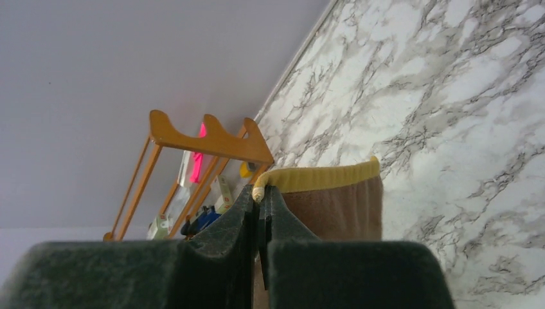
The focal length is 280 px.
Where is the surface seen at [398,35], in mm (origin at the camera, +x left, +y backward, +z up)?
(-224, -499, 219)

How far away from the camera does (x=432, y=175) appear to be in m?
0.415

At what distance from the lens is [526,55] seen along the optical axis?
0.348 metres

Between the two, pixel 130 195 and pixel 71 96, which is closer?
pixel 71 96

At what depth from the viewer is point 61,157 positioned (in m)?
0.704

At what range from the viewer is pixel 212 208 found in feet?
2.854

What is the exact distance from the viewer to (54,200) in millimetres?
795

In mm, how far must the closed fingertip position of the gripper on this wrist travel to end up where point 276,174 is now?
11

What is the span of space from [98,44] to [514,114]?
2.345ft

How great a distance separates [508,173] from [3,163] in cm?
99.7

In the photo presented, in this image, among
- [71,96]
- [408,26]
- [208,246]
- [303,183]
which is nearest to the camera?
[208,246]

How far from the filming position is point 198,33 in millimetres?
616

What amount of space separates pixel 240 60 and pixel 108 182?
1.738 ft

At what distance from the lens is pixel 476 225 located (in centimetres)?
36.1

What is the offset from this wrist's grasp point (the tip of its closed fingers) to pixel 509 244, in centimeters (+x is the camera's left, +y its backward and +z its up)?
(-29.0, -18.2, -8.7)

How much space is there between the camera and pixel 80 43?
0.545 metres

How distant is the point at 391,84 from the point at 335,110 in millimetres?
128

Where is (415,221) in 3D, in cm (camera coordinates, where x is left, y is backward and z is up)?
(-21.5, -42.3, -10.0)

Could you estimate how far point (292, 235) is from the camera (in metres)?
0.081

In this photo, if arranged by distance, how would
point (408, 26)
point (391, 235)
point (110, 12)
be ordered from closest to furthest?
point (391, 235), point (408, 26), point (110, 12)

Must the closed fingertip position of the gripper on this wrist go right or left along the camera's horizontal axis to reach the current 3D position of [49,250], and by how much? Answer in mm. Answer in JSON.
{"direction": "left", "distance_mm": 21}

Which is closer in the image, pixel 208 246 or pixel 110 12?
pixel 208 246

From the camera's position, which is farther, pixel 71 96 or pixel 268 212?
pixel 71 96

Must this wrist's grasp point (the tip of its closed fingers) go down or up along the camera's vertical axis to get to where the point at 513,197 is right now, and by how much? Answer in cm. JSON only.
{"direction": "down", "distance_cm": 3.1}

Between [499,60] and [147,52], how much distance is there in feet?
2.073

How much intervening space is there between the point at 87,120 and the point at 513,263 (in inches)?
32.75

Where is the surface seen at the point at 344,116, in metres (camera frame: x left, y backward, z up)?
(-0.142, -0.570, 0.082)
